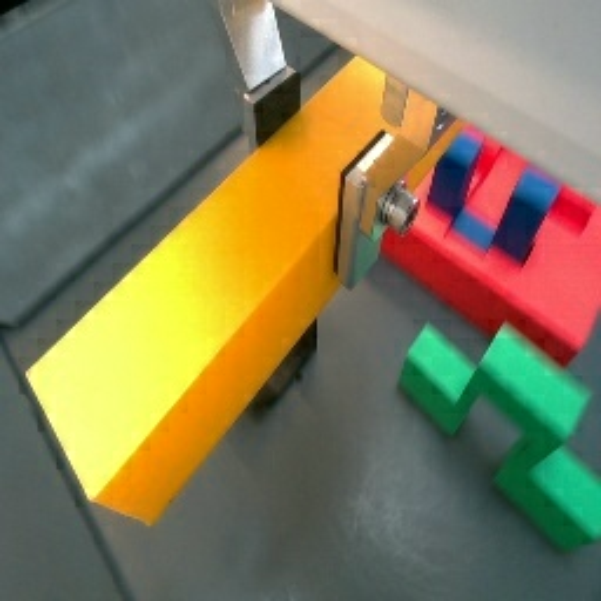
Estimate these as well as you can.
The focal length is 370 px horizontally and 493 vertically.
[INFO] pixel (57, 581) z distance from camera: 289 mm.
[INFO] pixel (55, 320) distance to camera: 418 mm.
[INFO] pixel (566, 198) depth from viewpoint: 379 mm.
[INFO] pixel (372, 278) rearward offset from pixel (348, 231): 286 mm.
